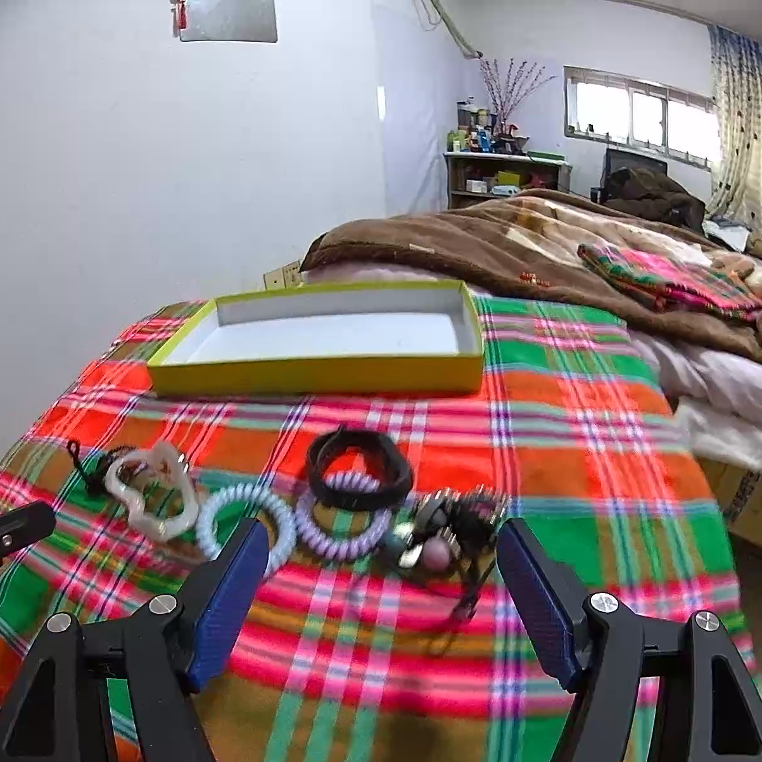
Can the hand, opened 0.033 metres, get around the black strap at pixel (381, 453)?
(1) No (2) Yes
Answer:
(1)
Farther one, the shallow yellow-green box at pixel (352, 338) or the black strap at pixel (381, 453)?
(1) the black strap (2) the shallow yellow-green box
Answer:
(2)
camera to the plaid cloth at pixel (356, 704) distance pls
(1) 0.045 metres (2) 0.075 metres (3) 0.212 metres (4) 0.126 metres
Answer:
(4)
From the brown blanket at pixel (496, 241), how far is the shallow yellow-green box at pixel (352, 338)?
(1) 0.453 metres (2) 0.257 metres
Answer:
(1)
